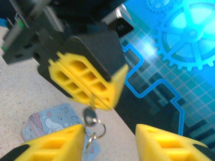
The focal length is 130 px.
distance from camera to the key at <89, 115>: 9.4 centimeters
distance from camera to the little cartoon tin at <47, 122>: 32.3 centimeters
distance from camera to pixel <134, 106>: 65.3 centimeters
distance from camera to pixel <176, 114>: 57.0 centimeters
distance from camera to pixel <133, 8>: 60.9 centimeters
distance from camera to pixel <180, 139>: 6.8 centimeters
